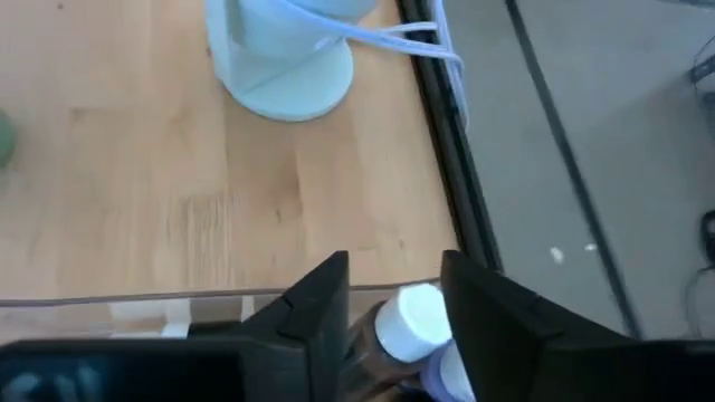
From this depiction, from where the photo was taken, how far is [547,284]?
1233mm

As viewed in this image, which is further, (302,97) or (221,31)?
(302,97)

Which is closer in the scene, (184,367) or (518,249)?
(184,367)

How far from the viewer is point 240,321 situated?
0.218m

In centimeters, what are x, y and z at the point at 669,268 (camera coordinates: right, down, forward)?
(119.9, 25.1, 139.4)

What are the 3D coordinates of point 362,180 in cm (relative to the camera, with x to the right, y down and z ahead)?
(0.3, -1.7, 27.0)

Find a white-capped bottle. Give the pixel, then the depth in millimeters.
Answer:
(413, 317), 148 millimeters

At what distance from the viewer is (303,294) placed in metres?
0.076

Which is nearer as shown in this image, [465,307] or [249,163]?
[465,307]

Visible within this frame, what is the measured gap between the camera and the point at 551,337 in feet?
0.191

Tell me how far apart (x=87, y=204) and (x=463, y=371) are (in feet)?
0.743

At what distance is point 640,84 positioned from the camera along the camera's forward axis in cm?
172.4

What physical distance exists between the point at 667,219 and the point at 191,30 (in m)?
1.848

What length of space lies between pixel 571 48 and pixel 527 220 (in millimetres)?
956

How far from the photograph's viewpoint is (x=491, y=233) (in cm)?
26.4

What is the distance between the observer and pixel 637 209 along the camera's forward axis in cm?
145.4

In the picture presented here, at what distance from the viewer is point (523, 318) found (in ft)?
0.212

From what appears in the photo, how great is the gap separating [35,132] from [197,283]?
13.7 cm
